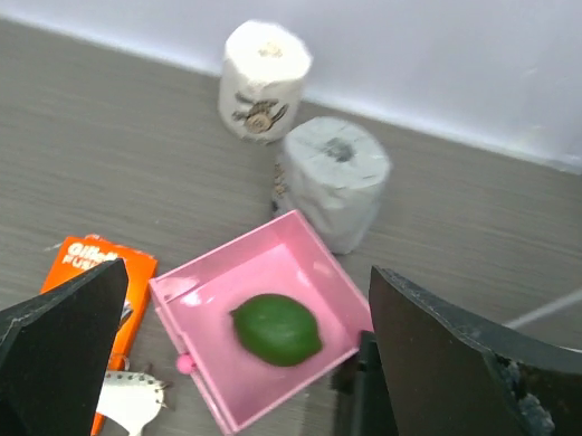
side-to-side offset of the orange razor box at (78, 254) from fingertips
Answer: 7.0 inches to the left
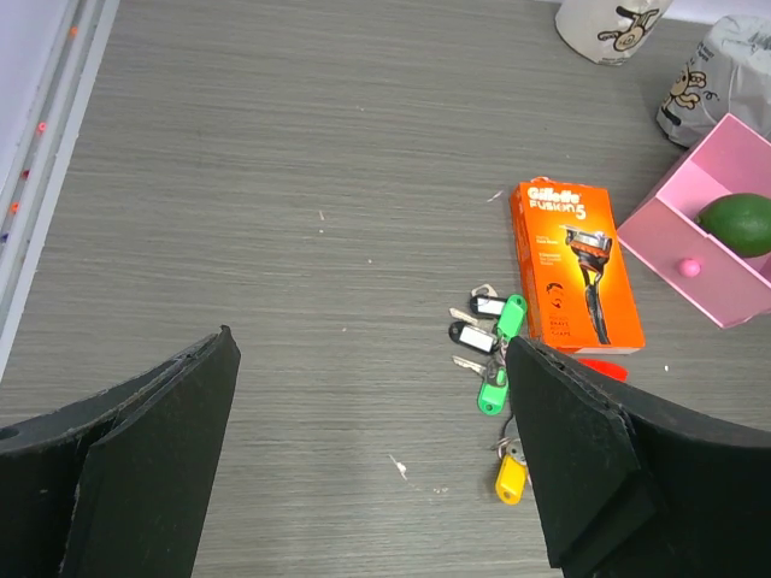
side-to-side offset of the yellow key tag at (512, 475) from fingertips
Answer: 4.1 inches to the right
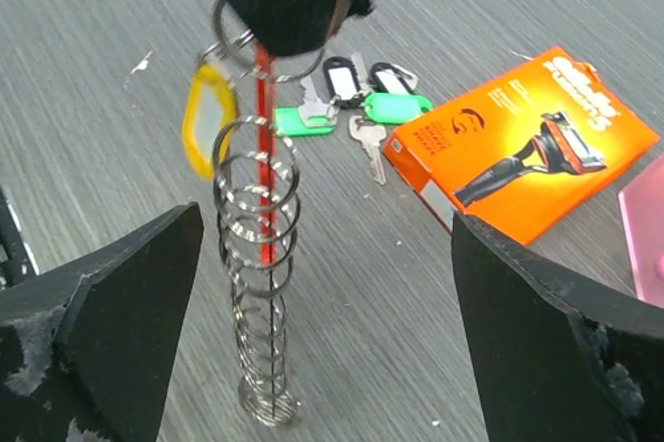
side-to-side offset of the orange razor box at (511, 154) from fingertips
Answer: 4.5 inches to the right
